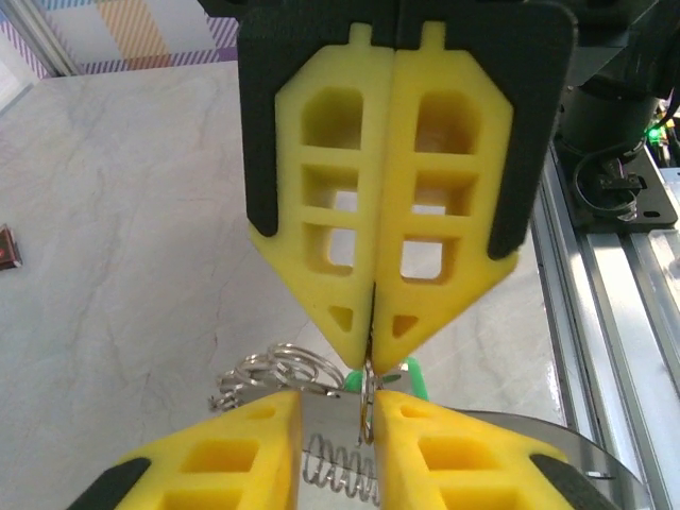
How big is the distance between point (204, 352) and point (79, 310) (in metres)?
0.133

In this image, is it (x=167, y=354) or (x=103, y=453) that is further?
(x=167, y=354)

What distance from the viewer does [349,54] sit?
2.68 inches

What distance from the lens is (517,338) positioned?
0.277 m

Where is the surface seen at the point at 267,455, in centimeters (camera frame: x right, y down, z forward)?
(-1.1, 3.1, 6.5)

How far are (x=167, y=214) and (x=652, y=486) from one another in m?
0.420

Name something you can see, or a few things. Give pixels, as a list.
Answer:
- green key (417, 374)

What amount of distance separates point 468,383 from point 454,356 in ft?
0.063

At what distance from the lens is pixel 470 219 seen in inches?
2.91

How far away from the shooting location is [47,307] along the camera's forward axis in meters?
0.362

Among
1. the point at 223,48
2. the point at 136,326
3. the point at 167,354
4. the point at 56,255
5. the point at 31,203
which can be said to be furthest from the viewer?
the point at 223,48

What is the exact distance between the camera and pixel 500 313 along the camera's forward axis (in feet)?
0.950

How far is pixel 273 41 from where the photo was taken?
6.9 cm

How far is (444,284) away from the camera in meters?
0.079

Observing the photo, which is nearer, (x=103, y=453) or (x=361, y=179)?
(x=361, y=179)

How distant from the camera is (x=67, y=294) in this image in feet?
1.205

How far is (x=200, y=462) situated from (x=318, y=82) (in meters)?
0.066

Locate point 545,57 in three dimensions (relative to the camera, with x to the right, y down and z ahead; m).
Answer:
(0.033, -0.031, 0.064)
